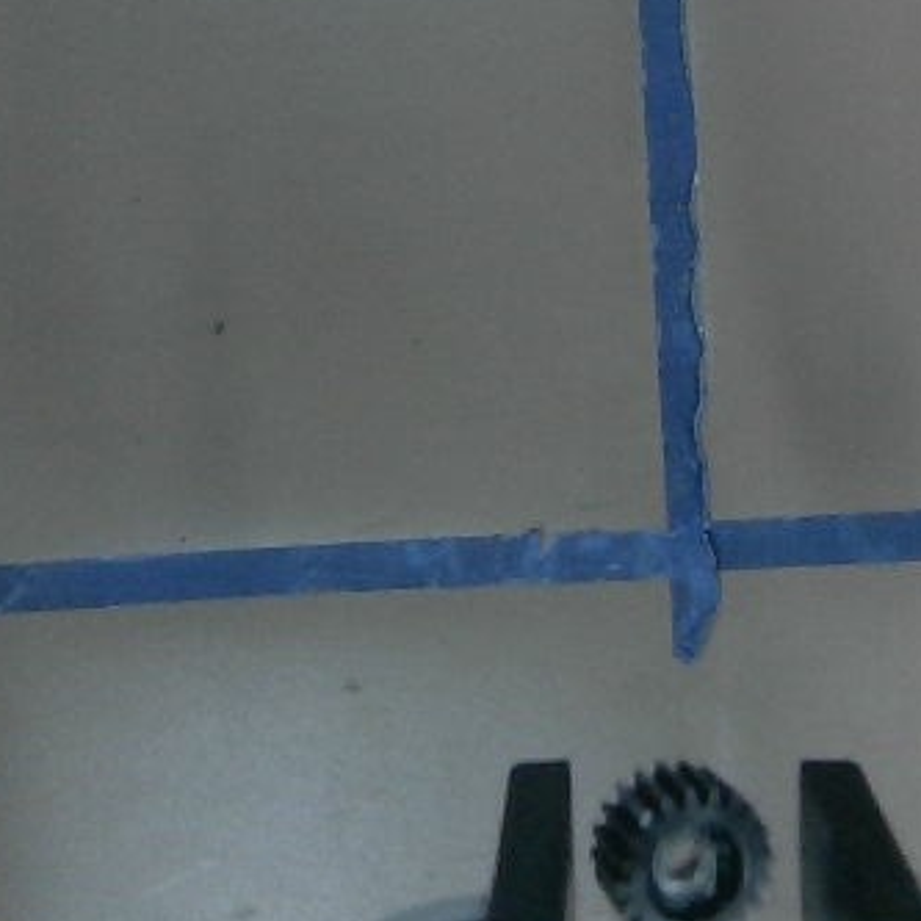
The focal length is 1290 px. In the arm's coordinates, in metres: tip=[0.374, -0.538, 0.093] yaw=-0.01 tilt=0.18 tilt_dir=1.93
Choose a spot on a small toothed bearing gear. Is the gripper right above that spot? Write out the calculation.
Small toothed bearing gear: pixel (684, 853)
Where the gripper would land: (683, 842)
Offset right in the image: about 0.000 m
Offset up in the image: about 0.000 m
Image right, in the arm's axes = (cos(yaw), sin(yaw)) = (cos(-0.01), sin(-0.01)) = (1.000, -0.010)
Image up, in the arm's axes = (-sin(yaw), cos(yaw)) = (0.010, 1.000)
Move = offset right * image right + offset up * image up = 0.000 * (1.000, -0.010) + 0.000 * (0.010, 1.000) = (0.000, 0.000) m
New position = tip + move = (0.374, -0.538) + (0.000, 0.000) = (0.374, -0.538) m
Length of the move = sqrt(0.000^2 + 0.000^2) = 0.000 m
Lined up (within 0.02 m)? 0.000 < 0.02, so yes
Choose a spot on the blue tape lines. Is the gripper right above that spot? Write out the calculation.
Blue tape lines: pixel (656, 128)
Where the gripper would land: (683, 842)
Offset right in the image: about -0.002 m
Offset up in the image: about 0.112 m
Image right, in the arm's axes = (cos(yaw), sin(yaw)) = (cos(-0.01), sin(-0.01)) = (1.000, -0.010)
Image up, in the arm's axes = (-sin(yaw), cos(yaw)) = (0.010, 1.000)
Move = offset right * image right + offset up * image up = -0.002 * (1.000, -0.010) + 0.112 * (0.010, 1.000) = (-0.001, 0.112) m
New position = tip + move = (0.374, -0.538) + (-0.001, 0.112) = (0.373, -0.426) m
Length of the move = sqrt((-0.001)^2 + 0.112^2) = 0.112 m
Lined up (within 0.02 m)? 0.112 >= 0.02, so no
